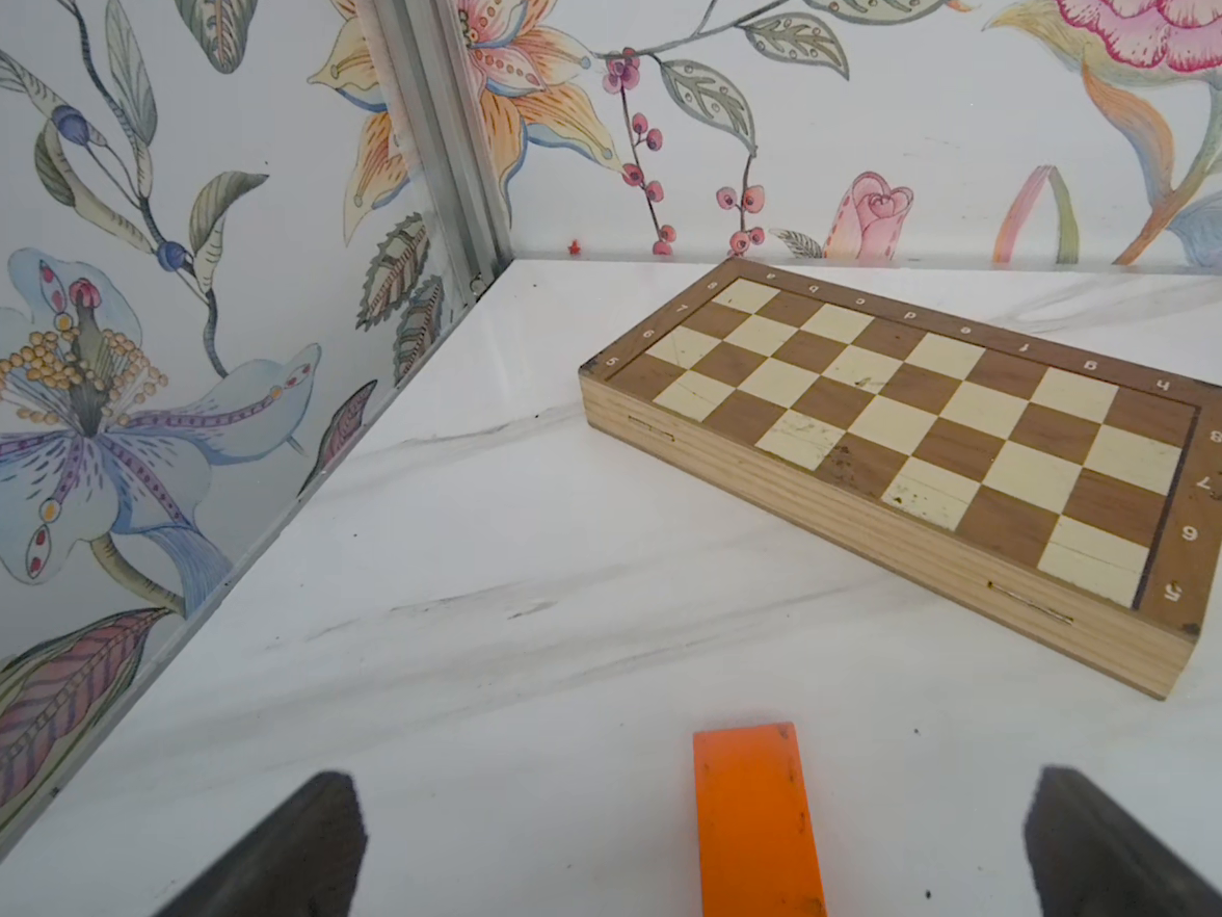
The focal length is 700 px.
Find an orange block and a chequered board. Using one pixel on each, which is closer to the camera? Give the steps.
Orange block: pixel (760, 888), depth ~ 16.6 cm
Chequered board: pixel (909, 439), depth ~ 25.9 cm
Depths: 16.6 < 25.9
Closer: orange block
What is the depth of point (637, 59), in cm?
43.8
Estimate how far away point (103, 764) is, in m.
0.222
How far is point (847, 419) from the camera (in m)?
0.270
